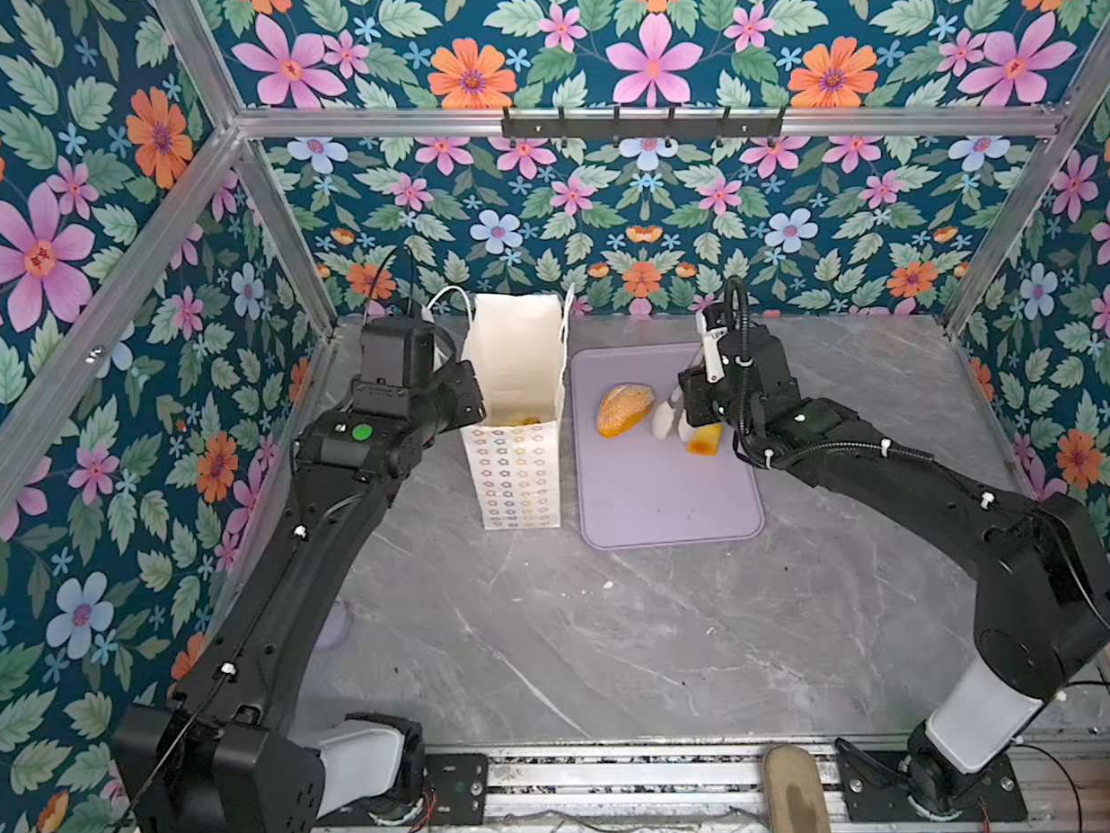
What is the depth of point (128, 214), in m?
0.783
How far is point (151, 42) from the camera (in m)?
0.813
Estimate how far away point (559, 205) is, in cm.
108.5
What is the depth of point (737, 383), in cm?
69.2
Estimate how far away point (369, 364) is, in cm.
57.2
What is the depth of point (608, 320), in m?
1.255
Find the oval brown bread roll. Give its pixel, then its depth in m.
(621, 407), 1.041 m
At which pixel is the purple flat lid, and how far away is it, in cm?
(339, 625), 86.0 cm
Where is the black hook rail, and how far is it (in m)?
(561, 127), 0.937 m
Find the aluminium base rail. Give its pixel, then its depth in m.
(629, 817), 0.743 m
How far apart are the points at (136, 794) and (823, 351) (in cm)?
108.2
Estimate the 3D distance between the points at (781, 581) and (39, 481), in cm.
87.9
